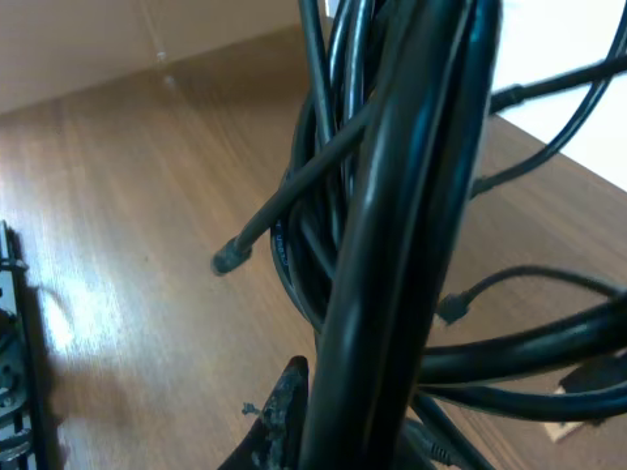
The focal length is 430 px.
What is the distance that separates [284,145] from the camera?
69.5cm

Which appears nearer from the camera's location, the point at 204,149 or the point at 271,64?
the point at 204,149

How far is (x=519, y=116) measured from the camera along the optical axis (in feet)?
2.21

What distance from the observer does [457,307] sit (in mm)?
467

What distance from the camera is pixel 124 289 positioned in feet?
1.72

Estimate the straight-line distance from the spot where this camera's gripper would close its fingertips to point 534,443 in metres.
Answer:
0.37

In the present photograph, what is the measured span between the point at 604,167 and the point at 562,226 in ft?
0.43

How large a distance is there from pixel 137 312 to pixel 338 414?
19.40 inches

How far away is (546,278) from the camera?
0.48m

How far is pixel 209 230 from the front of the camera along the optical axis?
57.8 centimetres

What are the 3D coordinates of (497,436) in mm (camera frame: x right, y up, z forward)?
(166, -183, 375)

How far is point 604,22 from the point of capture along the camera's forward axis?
50.3cm

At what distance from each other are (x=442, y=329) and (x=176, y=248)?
34.5 cm

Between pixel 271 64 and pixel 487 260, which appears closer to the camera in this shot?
pixel 487 260

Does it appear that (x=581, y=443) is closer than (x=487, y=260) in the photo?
Yes

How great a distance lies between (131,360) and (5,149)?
52.8 cm

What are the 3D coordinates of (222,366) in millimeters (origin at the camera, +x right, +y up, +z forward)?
(-94, -137, 446)

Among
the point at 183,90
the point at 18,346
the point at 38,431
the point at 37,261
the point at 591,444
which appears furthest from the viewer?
the point at 183,90

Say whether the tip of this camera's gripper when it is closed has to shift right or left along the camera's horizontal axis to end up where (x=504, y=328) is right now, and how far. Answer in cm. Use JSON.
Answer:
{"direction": "right", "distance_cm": 20.1}

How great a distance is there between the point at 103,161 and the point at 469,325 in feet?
2.00

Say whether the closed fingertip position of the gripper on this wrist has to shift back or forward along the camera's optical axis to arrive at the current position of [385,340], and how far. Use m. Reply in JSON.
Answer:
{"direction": "back", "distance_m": 0.038}

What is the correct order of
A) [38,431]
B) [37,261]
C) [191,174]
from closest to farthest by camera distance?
1. [38,431]
2. [37,261]
3. [191,174]

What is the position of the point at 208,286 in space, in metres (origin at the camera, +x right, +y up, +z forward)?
(-0.126, -0.062, 0.516)

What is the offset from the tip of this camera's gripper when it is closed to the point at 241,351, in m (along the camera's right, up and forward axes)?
(-0.081, -0.090, 0.360)

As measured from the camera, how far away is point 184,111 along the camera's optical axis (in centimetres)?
79.0

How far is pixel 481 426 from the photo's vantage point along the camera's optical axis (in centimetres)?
38.2

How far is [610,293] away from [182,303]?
492 mm
